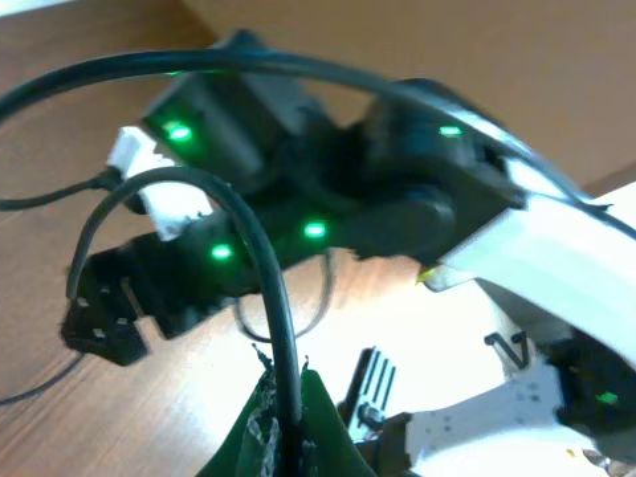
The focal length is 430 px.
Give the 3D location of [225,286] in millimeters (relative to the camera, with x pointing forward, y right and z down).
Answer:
(256, -55, 29)

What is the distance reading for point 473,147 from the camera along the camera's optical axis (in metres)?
0.197

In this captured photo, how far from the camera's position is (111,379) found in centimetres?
45.8

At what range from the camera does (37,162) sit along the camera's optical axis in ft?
1.690

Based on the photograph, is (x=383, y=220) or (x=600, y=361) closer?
(x=383, y=220)

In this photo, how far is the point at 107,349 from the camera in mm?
253

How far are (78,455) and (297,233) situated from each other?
364 mm

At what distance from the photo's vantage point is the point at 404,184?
18.6 cm

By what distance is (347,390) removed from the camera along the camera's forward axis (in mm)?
667

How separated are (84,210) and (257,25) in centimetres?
53.6

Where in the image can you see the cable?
[270,286]

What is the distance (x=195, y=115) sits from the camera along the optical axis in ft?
0.632

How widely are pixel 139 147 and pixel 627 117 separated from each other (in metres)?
0.725

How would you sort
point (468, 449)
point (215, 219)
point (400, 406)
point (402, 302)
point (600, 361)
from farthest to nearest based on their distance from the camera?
point (402, 302), point (400, 406), point (468, 449), point (600, 361), point (215, 219)

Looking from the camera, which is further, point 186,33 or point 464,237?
point 186,33

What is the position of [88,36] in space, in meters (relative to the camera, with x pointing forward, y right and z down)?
(0.660, -0.364, -0.320)

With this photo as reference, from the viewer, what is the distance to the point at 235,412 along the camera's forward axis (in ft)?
1.749

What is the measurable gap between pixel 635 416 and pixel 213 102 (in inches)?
12.74
